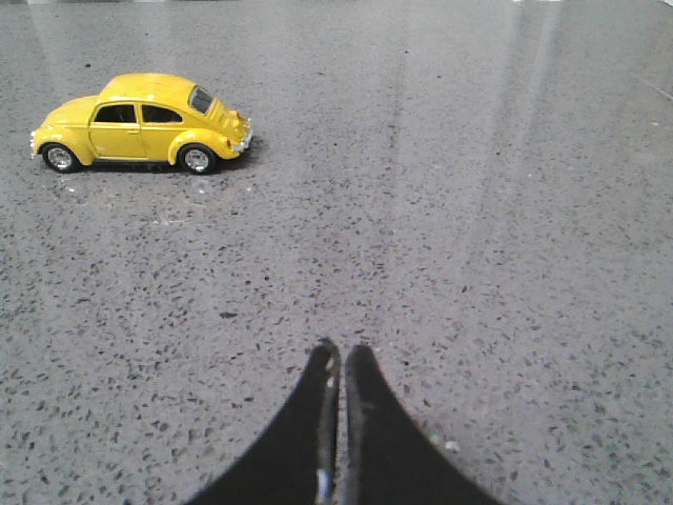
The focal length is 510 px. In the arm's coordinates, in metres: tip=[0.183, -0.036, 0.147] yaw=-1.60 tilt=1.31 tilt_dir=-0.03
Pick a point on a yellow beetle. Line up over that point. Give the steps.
Yellow beetle: at (148, 116)
Going straight down, the gripper lands at: (346, 478)
Gap right in the picture ~ -0.092 m
Gap up in the picture ~ 0.169 m
Picture right, in the arm's axes = (cos(yaw), sin(yaw)) = (cos(-1.60), sin(-1.60)) = (-0.029, -1.000)
Picture up, in the arm's axes = (-sin(yaw), cos(yaw)) = (1.000, -0.029)
Move = gap right * picture right + gap up * picture up = -0.092 * (-0.029, -1.000) + 0.169 * (1.000, -0.029) = (0.172, 0.087) m
New position = tip + move = (0.183, -0.036) + (0.172, 0.087) = (0.355, 0.051) m
Length of the move = sqrt(0.172**2 + 0.087**2) = 0.193 m
Lined up before the move (within 0.02 m)? 0.193 >= 0.02, so no
